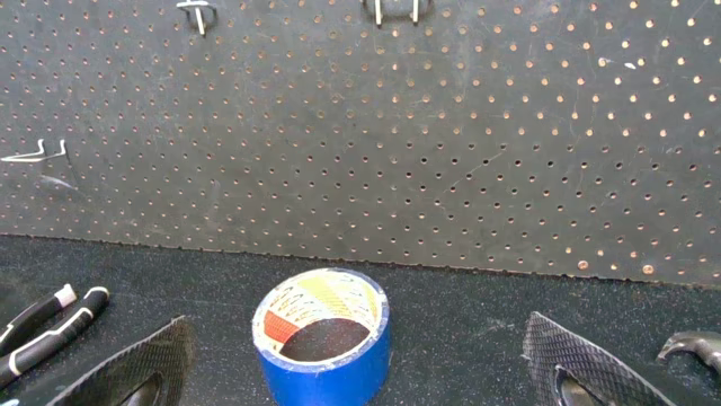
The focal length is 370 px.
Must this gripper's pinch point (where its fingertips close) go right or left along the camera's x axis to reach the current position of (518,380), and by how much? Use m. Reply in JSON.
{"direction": "right", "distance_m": 0.109}

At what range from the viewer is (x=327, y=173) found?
34.2cm

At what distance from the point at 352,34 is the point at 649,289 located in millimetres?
331

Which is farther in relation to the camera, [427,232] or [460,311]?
[427,232]

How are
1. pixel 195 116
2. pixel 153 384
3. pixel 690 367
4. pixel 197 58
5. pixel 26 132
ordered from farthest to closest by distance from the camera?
pixel 26 132 → pixel 195 116 → pixel 197 58 → pixel 690 367 → pixel 153 384

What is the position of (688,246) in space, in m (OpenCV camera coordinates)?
(0.272, 0.033, 0.301)

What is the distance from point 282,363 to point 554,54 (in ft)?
0.932

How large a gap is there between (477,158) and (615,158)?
0.344 feet

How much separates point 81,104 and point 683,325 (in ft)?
1.864

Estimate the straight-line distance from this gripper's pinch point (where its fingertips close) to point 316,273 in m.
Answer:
0.181

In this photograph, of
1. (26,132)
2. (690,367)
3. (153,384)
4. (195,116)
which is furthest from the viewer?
(26,132)

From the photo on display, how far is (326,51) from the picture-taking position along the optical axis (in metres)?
0.302

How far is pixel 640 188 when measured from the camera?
29.3cm

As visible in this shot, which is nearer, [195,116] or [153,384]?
[153,384]

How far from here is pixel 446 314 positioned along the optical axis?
0.305 metres

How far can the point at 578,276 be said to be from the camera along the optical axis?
0.330 meters

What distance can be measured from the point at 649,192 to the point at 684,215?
0.035 metres

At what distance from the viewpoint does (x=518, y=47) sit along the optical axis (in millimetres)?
273

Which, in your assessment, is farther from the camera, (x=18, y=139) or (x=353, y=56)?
(x=18, y=139)

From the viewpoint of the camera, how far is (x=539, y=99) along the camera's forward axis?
0.930 feet

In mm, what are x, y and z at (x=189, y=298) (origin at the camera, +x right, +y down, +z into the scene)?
(-155, 84, 337)

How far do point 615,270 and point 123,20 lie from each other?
1.599ft

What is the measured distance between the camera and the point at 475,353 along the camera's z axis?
27.0 centimetres

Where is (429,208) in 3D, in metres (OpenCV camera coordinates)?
(0.065, 0.001, 0.335)

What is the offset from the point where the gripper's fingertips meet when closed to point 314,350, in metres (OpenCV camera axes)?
(-0.034, 0.079, 0.181)

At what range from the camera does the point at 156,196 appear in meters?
0.390

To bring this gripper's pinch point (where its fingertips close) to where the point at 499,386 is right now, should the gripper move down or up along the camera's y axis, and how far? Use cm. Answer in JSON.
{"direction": "down", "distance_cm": 9.0}
